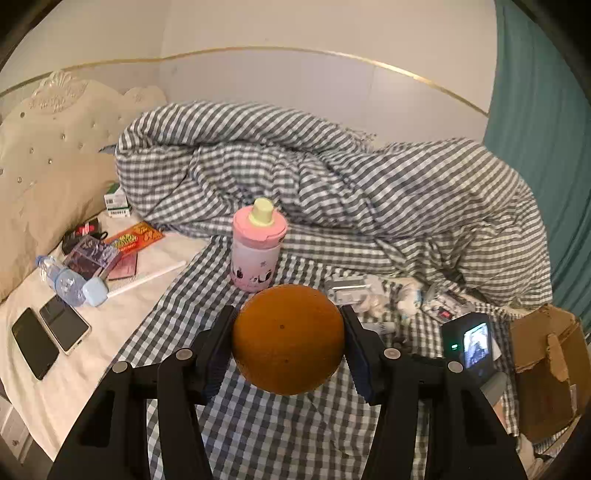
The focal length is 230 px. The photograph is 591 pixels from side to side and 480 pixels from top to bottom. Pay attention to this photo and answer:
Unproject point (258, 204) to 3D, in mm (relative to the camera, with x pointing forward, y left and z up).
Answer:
(323, 41, 69)

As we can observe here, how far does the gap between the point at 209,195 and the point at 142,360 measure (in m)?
0.331

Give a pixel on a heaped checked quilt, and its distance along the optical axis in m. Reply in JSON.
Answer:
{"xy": [332, 185], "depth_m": 0.396}

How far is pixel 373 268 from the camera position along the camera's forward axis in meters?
0.455

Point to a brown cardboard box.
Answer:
(547, 355)

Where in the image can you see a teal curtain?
[536,92]

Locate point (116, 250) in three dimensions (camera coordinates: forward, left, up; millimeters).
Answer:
(379, 356, 6)

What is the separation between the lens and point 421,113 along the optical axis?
0.887 metres

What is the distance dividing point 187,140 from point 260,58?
3.245 ft

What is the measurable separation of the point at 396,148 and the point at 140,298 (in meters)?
0.540

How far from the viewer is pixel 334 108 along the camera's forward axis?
1011 millimetres

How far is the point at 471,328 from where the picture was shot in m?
0.185

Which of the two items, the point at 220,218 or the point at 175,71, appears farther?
the point at 175,71

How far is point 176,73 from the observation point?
3.298 feet

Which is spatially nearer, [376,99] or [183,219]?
[183,219]

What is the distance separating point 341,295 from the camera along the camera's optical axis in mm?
383

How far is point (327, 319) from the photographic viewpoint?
0.092 meters

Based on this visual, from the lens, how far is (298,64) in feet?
2.947

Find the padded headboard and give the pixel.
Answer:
[55,140]

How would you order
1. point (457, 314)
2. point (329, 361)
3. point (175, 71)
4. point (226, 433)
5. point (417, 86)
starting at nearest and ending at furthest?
point (329, 361)
point (226, 433)
point (457, 314)
point (417, 86)
point (175, 71)

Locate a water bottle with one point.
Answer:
[65,281]

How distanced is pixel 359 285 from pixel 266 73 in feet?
3.968
